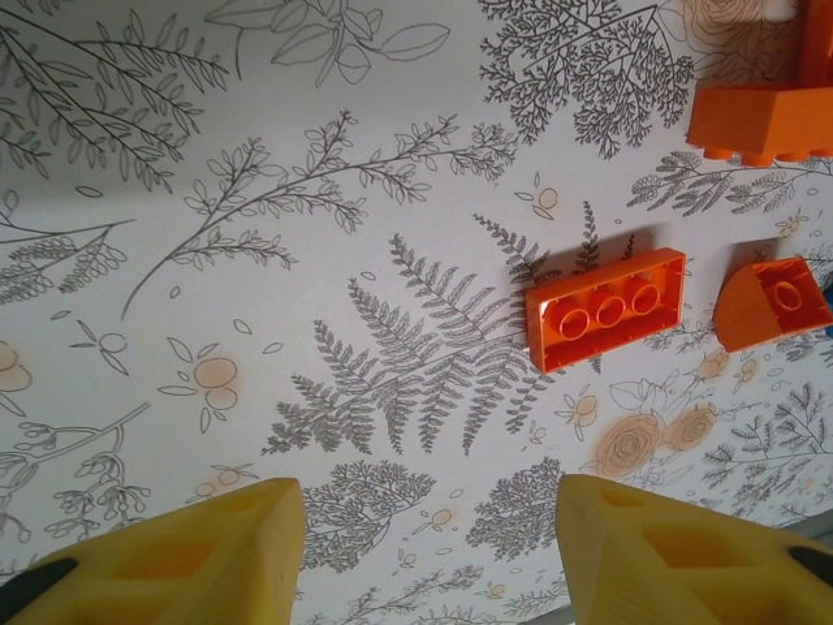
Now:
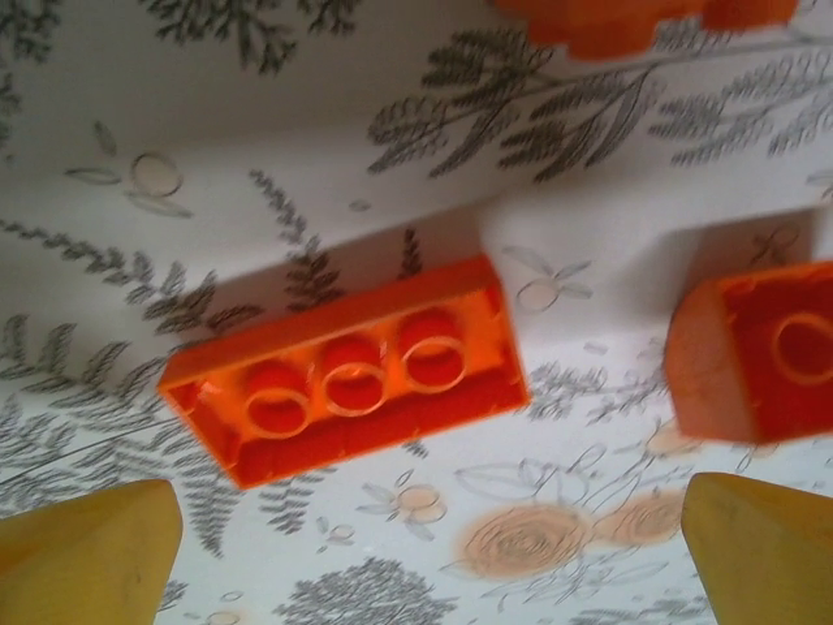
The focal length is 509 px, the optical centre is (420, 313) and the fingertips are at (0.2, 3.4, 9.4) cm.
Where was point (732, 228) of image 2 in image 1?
[747, 245]
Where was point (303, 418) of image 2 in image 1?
[583, 329]
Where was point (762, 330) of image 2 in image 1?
[770, 288]
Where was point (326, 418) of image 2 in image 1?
[593, 329]
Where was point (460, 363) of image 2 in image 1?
[655, 300]
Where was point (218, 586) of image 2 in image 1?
[452, 483]
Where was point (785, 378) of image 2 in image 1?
[782, 307]
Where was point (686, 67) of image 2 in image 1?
[742, 172]
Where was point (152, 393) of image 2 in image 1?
[491, 321]
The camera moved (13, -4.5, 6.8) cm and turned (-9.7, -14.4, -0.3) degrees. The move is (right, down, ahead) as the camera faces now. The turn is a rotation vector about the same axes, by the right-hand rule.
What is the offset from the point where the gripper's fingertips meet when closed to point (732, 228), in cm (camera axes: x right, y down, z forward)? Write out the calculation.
Same point in image 1: (747, 245)
Lens distortion: small
Corrected for the turn = (747, 245) rotated by (9.7, 14.4, 0.3) degrees = (991, 128)
Parallax in x = 991 - 732 = 259 px
Pixels from centre = 991 - 420 = 571 px
Depth = (focal length × move right - pixels from centre × move ahead) / parallax = (509 × 13 - 571 × 6.8) / 259 = (6617 - 3882.8) / 259 = 2734.2 / 259 = 10.6 cm
Right of the camera = (x - centre x) × depth / focal length = (732 - 420) × 10.6 / 509 = 6.5 cm
Down from the camera = (y - centre y) × depth / focal length = (228 - 313) × 10.6 / 509 = -1.8 cm
From the fingertips = (right, down, depth) - fingertips = (6.5, -1.8, 10.6) - (0.2, 3.4, 9.4) = (6.3, -5.2, 1.2) cm
If I closed now, would that point be between the fingertips? no
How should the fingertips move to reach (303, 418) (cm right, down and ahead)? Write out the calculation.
Same point in image 1: (583, 329)
Lens distortion: small
Corrected for the turn = (583, 329) rotated by (9.7, 14.4, 0.3) degrees = (743, 240)
Parallax in x = 743 - 303 = 440 px
Pixels from centre = 743 - 420 = 323 px
Depth = (focal length × move right - pixels from centre × move ahead) / parallax = (509 × 13 - 323 × 6.8) / 440 = (6617 - 2196.4) / 440 = 4420.6 / 440 = 10.0 cm
Right of the camera = (x - centre x) × depth / focal length = (303 - 420) × 10.0 / 509 = -2.3 cm
Down from the camera = (y - centre y) × depth / focal length = (418 - 313) × 10.0 / 509 = 2.1 cm
From the fingertips = (right, down, depth) - fingertips = (-2.3, 2.1, 10.0) - (0.2, 3.4, 9.4) = (-2.5, -1.3, 0.6) cm
If I closed now, would that point be between the fingertips? maybe
